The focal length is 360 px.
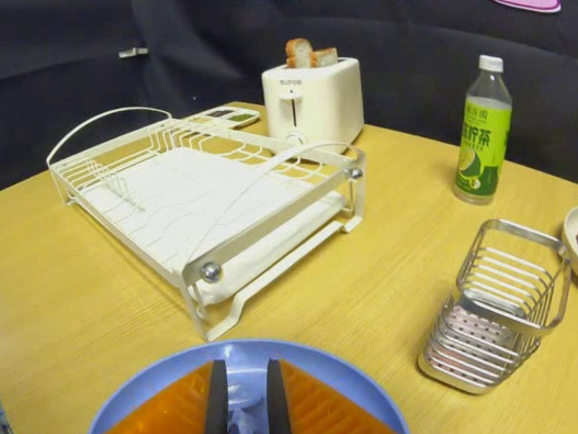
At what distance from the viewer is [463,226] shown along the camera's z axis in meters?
0.39

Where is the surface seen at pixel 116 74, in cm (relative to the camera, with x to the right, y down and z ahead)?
(-53.9, -53.1, 97.1)

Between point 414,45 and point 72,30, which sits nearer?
point 414,45

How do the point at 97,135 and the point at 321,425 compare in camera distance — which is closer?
the point at 321,425

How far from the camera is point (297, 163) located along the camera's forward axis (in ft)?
1.86

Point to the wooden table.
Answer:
[66,295]

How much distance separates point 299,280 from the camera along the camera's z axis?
0.34m

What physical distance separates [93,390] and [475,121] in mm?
500

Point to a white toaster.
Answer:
(313, 99)

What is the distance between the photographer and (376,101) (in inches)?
29.13

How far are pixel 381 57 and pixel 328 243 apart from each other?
527 millimetres

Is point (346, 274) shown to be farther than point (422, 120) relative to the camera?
No

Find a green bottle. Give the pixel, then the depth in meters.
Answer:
[483,135], 0.381 meters

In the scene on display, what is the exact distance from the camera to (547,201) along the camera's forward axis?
42.3 cm

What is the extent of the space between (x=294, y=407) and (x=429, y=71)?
2.364 ft

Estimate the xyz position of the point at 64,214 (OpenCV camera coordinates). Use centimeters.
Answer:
(-35.9, -0.5, 49.7)

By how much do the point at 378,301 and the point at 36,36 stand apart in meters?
1.14

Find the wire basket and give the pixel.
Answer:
(496, 305)

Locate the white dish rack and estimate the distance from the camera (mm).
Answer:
[208, 201], 463 mm

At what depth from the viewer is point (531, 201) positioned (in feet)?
1.40

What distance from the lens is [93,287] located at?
0.33 m

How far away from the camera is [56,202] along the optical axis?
542mm

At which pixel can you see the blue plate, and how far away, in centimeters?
[247, 357], 22.1 centimeters
